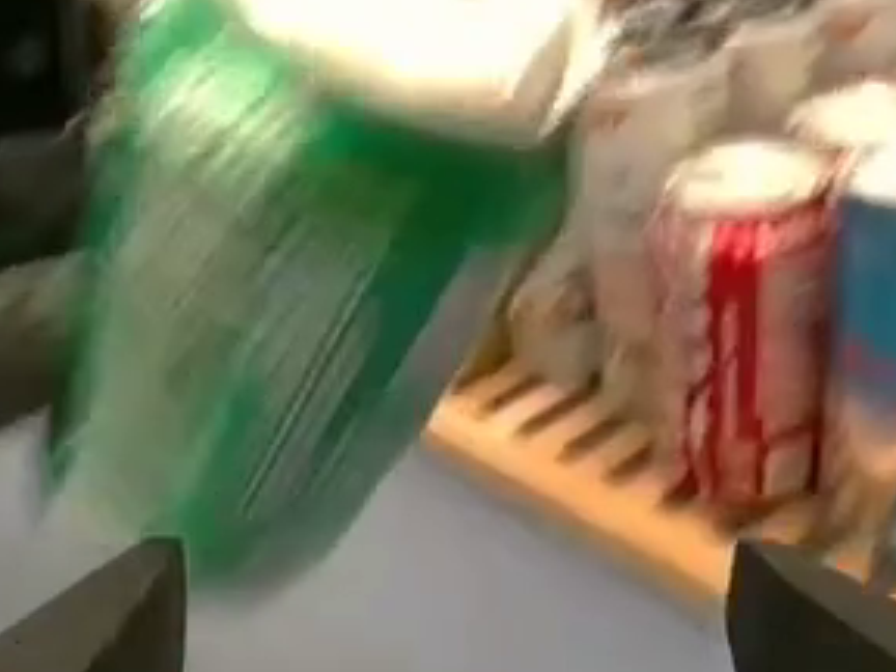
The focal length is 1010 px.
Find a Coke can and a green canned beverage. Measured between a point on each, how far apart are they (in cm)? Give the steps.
Coke can: at (742, 238), depth ≈ 32.6 cm
Green canned beverage: at (359, 54), depth ≈ 12.6 cm
Offset in the image plane ≈ 12.3 cm
Depth offset = 32.6 − 12.6 = 20.0 cm
Total distance = √(offset in the image plane² + depth offset²) = √(12.3² + 20.0²) = 23.5 cm
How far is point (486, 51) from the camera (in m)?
0.13
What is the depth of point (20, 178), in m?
0.25
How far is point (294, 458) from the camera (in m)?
0.16
